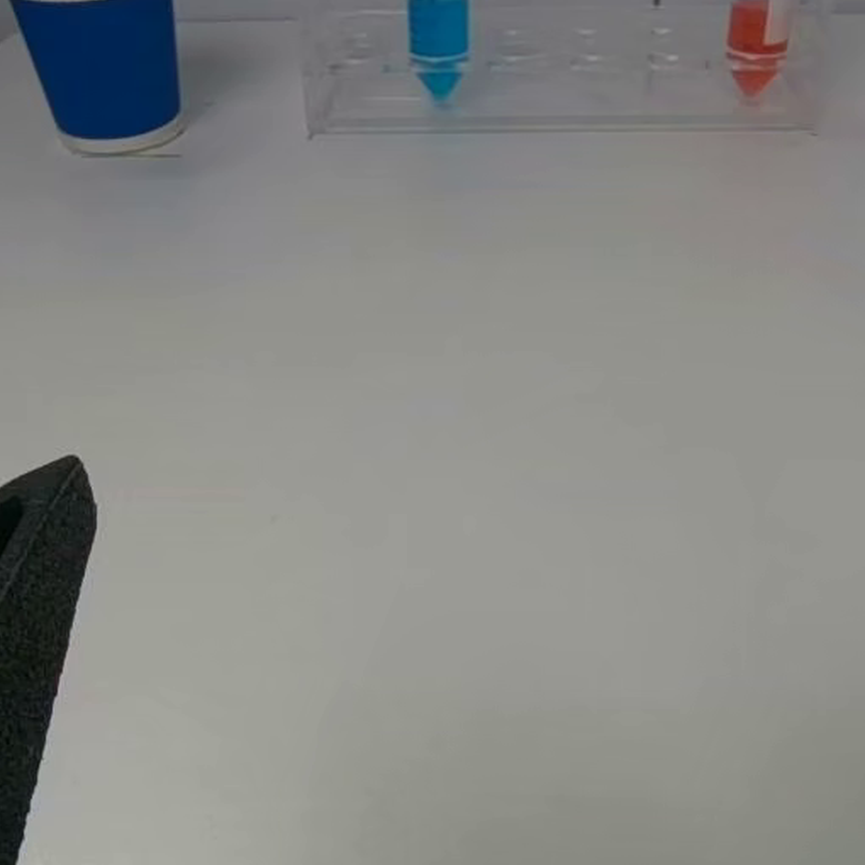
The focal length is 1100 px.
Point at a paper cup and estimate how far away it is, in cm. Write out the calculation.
Pixel: (111, 12)
Endpoints: (23, 37), (174, 28)
Size in the image = √((174 - 23)² + (37 - 28)²) = 151 px
Physical size ≈ 6.4 cm
Distance from the camera = focal length × physical size / size in the image = 1100 × 6.4 / 151 = 46.6 cm
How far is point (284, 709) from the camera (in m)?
0.26
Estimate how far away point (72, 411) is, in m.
0.35
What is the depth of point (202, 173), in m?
0.49
